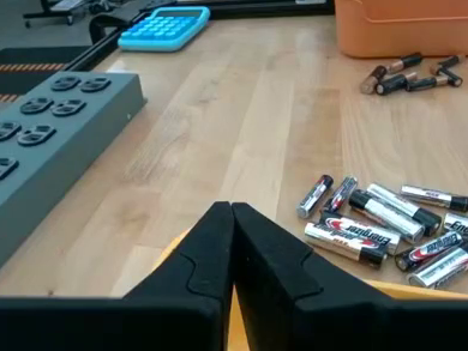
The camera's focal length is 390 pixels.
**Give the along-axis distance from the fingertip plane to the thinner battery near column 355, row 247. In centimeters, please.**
10.4 centimeters in the pointing direction.

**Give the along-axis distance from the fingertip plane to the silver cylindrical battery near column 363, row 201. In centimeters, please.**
14.2 centimeters in the pointing direction.

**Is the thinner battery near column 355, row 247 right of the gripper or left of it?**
From what I can see, right.

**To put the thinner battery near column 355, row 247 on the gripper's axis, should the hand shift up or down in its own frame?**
In the gripper frame, the vertical direction toward the thinner battery near column 355, row 247 is down.

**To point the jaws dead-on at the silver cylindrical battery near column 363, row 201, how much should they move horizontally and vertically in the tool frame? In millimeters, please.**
Shift 99 millimeters to the right and 69 millimeters down.

